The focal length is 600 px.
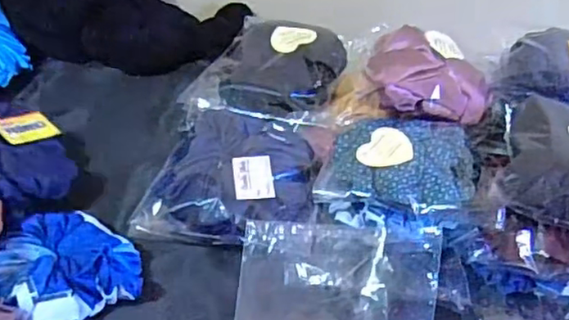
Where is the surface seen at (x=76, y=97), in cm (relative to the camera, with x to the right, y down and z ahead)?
(-22.8, -6.8, 68.6)

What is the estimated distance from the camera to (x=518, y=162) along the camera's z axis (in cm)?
44.6

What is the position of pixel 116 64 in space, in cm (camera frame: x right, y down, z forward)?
(-19.8, -11.3, 73.8)

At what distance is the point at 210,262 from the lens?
19.48 inches

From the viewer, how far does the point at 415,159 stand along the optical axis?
0.475m

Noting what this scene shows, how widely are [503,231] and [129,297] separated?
11.30 inches

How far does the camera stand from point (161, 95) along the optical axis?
704 millimetres

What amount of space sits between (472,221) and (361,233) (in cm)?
9.6

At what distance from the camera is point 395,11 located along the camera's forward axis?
3.008 feet

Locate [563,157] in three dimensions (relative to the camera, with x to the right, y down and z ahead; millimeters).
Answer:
(208, -2, 436)

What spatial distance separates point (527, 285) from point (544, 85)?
179 millimetres

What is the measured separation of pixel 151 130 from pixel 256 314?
11.63 inches

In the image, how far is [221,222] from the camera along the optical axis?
47.3 centimetres

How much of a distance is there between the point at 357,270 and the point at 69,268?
0.211 metres

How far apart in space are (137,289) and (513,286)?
29.5cm

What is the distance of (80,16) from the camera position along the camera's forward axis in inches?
28.79

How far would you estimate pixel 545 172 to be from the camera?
0.434 m

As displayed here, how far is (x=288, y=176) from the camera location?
49.1cm
